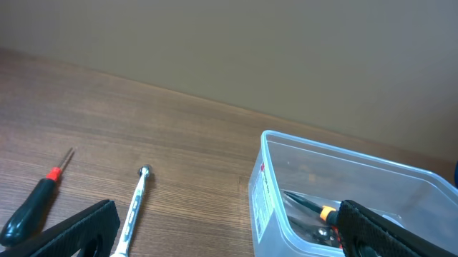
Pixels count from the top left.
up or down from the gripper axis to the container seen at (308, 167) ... Down.
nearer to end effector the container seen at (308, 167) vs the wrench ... The wrench.
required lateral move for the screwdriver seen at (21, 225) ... Left.
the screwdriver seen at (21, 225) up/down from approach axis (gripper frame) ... Down: 10.3 cm.
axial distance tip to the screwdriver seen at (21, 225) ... 8.1 cm.
